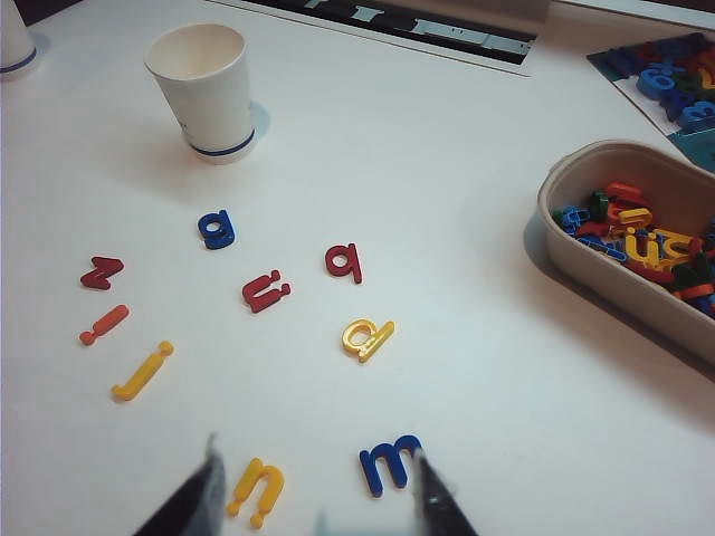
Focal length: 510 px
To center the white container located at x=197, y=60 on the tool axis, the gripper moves 5 in to the left and 0 in up.
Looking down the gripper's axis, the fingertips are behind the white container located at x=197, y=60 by 14 in.
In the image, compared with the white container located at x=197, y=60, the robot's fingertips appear lower.
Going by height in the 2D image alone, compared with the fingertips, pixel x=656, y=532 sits lower.
